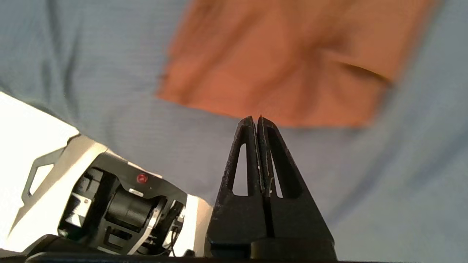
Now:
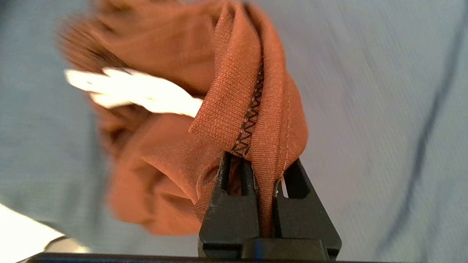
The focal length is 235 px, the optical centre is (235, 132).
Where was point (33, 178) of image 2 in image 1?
[6, 58]
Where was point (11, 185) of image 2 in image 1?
out of view
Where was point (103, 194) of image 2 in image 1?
[75, 74]
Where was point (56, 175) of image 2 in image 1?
[27, 55]
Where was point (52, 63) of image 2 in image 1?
out of view
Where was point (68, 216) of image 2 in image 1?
[49, 95]
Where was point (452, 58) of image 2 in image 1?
out of view
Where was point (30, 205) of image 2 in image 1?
[12, 84]
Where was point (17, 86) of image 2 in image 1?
out of view
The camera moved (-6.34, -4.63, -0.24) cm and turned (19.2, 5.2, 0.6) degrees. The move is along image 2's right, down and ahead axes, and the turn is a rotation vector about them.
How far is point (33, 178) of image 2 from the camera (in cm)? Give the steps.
Same point in image 1: (6, 58)
Lens distortion: small
Corrected for the turn = (6, 58) rotated by (-19.2, -5.2, -0.6) degrees = (-27, 139)
Shift in x = -27 - 33 = -60 px
Pixels from centre = -27 - 235 = -262 px
Depth = (focal length × move right - pixels from centre × move ahead) / shift = (235 × (-6.34) - (-262) × (-0.24)) / (-60) = (-1489.9 - 62.88) / (-60) = -1552.78 / (-60) = 25.9 cm
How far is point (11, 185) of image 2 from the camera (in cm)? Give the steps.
Same point in image 1: out of view, so can't triangulate
Estimated depth ≈ 25.7 cm
